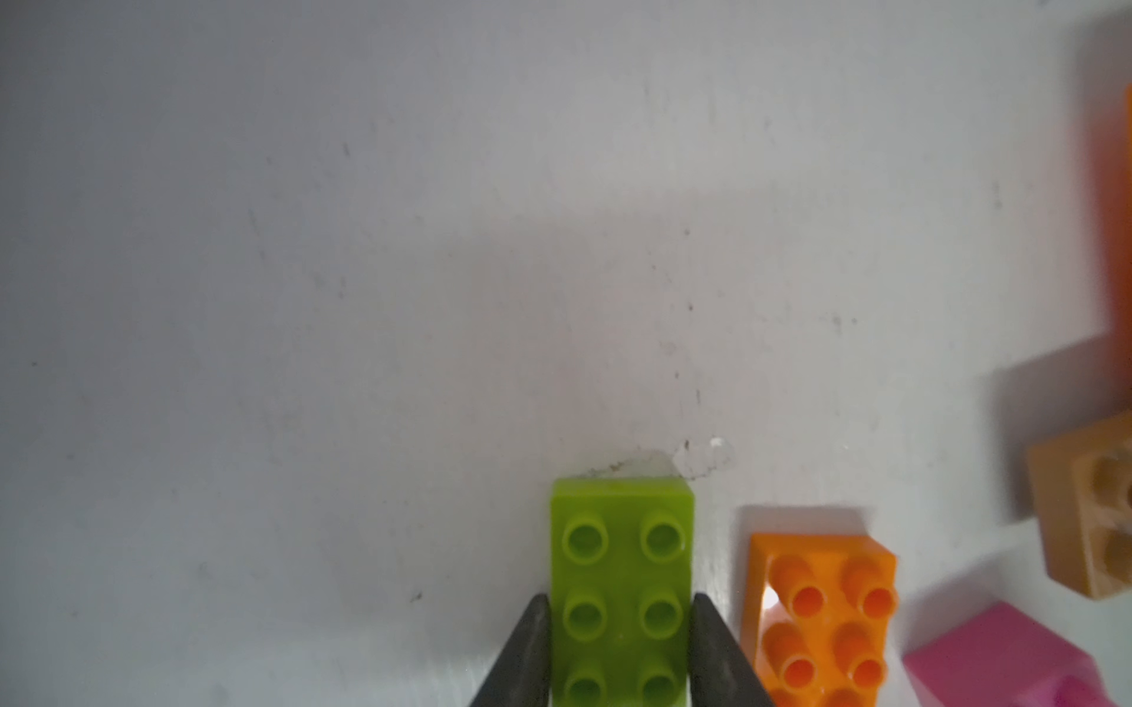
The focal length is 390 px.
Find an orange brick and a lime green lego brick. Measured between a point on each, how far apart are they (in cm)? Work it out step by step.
Orange brick: pixel (819, 607), depth ≈ 8.5 cm
Lime green lego brick: pixel (619, 521), depth ≈ 8.2 cm
Offset across the image ≈ 4.6 cm
Depth offset = 8.5 - 8.2 = 0.3 cm
Total distance = sqrt(offset across the image^2 + depth offset^2) = sqrt(4.6^2 + 0.3^2) = 4.6 cm
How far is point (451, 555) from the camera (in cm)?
9.2
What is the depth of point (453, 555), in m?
0.092
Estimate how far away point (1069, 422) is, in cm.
9.5
